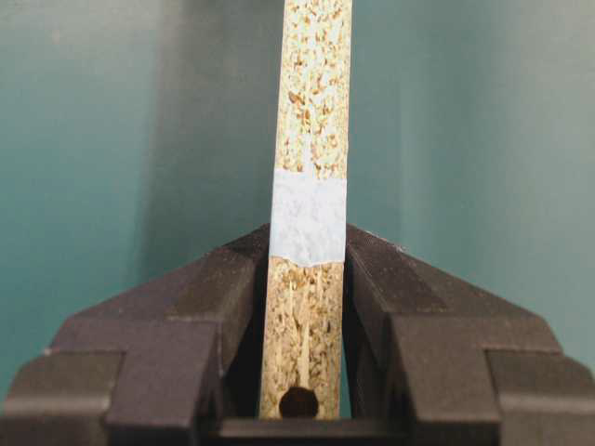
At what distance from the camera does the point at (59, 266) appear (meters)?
Roughly 0.149 m from the viewpoint.

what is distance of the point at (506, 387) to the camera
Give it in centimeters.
The depth is 6.9 cm.

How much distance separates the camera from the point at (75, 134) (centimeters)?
Looks like 15.7 cm.

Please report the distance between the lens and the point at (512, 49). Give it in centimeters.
It's 16.3 cm away.

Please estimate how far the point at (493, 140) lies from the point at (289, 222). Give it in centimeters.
Approximately 7.1 cm.

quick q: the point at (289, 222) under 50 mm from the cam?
no

